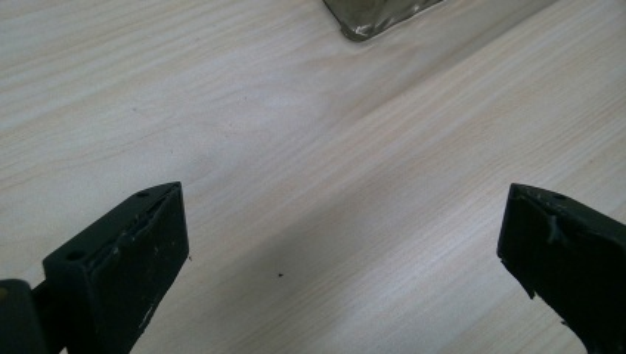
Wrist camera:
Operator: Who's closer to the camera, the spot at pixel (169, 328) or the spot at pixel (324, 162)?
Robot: spot at pixel (169, 328)
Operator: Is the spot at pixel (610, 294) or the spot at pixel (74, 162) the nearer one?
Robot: spot at pixel (610, 294)
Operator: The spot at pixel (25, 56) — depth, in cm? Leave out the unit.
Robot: 14.7
